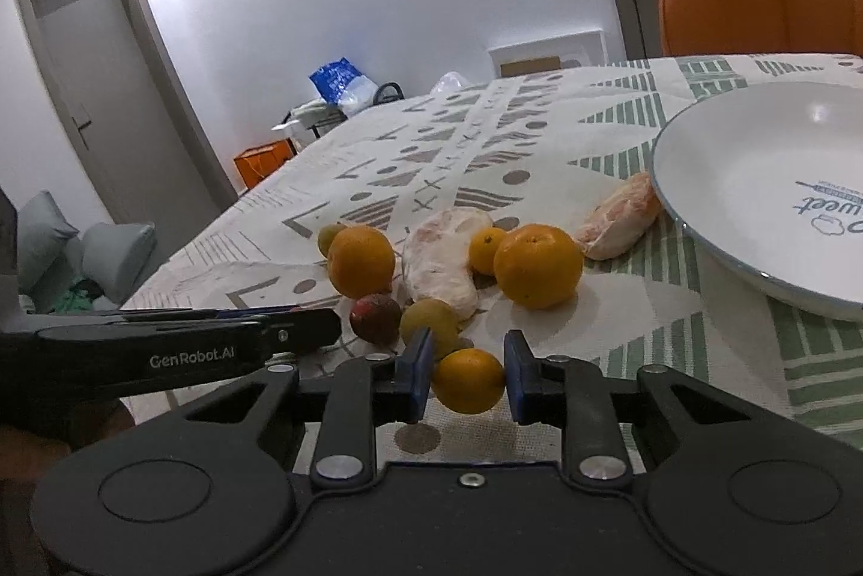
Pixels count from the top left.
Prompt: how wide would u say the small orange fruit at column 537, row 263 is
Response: About 3.8cm across.

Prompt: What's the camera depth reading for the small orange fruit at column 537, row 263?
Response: 18.9cm from the camera.

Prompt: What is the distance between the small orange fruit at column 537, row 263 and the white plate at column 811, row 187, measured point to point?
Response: Looks like 16.7cm.

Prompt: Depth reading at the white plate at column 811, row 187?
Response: Roughly 19.8cm from the viewpoint.

